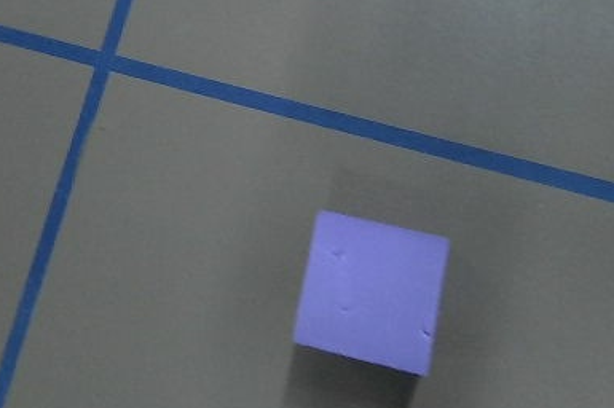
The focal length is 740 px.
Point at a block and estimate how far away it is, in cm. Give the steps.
Position in the image: (375, 274)
Endpoints: (358, 359), (387, 225)
Size in the image = sqrt((387 - 358)**2 + (359 - 225)**2) = 137 px
True size ~ 6.1 cm
Depth = focal length * true size / size in the image = 740 * 6.1 / 137 = 32.9 cm
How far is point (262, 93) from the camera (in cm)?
41.8
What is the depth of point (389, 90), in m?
0.407
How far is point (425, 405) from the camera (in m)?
0.378
